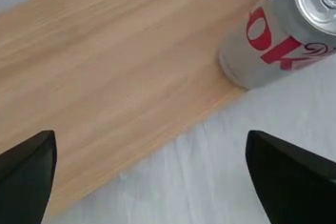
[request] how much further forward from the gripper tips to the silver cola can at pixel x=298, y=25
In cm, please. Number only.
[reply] 11.0
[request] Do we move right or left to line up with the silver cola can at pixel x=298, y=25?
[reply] right
